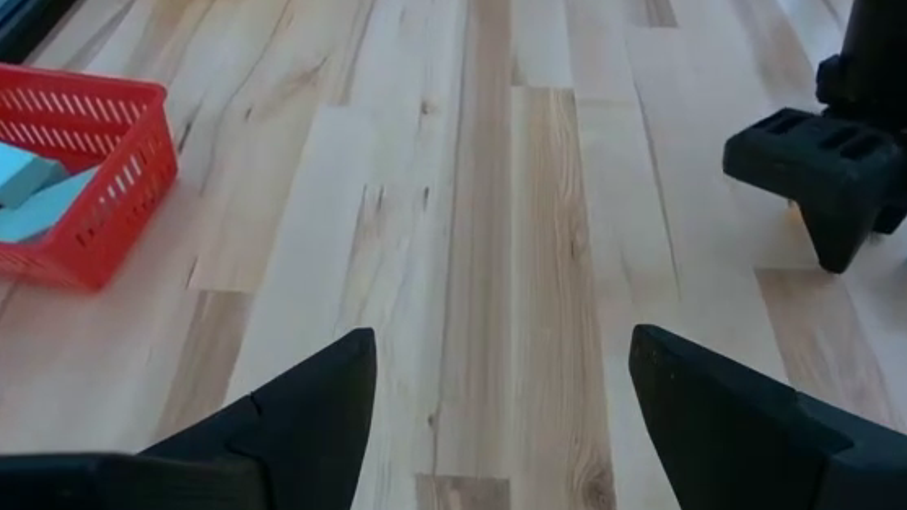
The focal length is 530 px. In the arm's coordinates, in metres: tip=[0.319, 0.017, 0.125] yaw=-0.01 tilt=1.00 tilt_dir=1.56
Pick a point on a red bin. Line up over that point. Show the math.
Red bin: pixel (85, 121)
Spot straight below the gripper: (477, 506)
Gap right in the image: about -0.226 m
Gap up in the image: about 0.196 m
Image right, in the arm's axes = (cos(yaw), sin(yaw)) = (cos(-0.01), sin(-0.01)) = (1.000, -0.010)
Image up, in the arm's axes = (-sin(yaw), cos(yaw)) = (0.010, 1.000)
Move = gap right * image right + gap up * image up = -0.226 * (1.000, -0.010) + 0.196 * (0.010, 1.000) = (-0.224, 0.198) m
Goal = tip + move = (0.319, 0.017) + (-0.224, 0.198) = (0.095, 0.215) m
Length of the move = sqrt((-0.224)^2 + 0.198^2) = 0.299 m
Lined up before the move (within 0.02 m)? 0.299 >= 0.02, so no
